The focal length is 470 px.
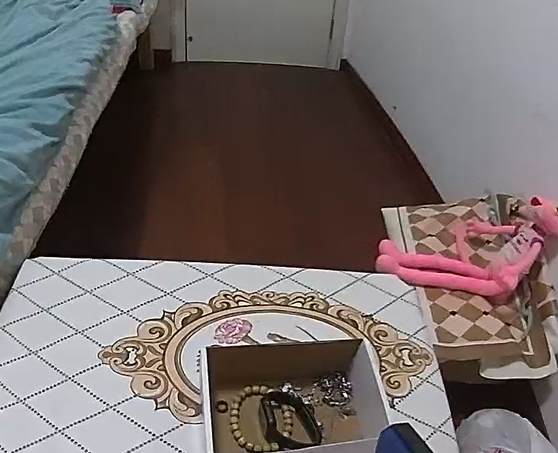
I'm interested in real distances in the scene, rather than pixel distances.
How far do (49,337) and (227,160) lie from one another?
128.1 cm

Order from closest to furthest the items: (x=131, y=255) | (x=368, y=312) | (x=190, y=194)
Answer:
(x=368, y=312), (x=131, y=255), (x=190, y=194)

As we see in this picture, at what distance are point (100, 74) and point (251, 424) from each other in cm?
102.9

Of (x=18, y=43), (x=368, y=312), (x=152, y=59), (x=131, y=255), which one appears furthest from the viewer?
(x=152, y=59)

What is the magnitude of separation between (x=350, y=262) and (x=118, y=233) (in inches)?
27.63

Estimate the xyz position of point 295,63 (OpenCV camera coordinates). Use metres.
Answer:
(0.124, -0.939, 2.590)

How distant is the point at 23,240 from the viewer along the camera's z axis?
66.1 centimetres

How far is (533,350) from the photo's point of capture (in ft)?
3.016

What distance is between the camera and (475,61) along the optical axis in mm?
1301

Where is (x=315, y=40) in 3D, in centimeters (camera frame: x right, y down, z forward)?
(24.0, -105.0, 250.3)

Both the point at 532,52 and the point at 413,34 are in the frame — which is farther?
the point at 413,34

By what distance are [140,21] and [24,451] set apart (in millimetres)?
1693

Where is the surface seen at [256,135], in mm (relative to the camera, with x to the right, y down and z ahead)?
(-84, -374, 1904)

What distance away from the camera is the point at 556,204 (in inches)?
38.43

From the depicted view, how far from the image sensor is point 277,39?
2.475 metres

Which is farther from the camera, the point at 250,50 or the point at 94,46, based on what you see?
the point at 250,50

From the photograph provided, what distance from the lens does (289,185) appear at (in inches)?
65.09

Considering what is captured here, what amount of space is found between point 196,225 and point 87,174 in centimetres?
48.3

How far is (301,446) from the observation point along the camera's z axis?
445 mm

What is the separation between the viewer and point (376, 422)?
44.5 cm

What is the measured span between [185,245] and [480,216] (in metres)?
0.836

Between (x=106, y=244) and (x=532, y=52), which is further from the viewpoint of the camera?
(x=106, y=244)

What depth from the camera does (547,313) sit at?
944mm
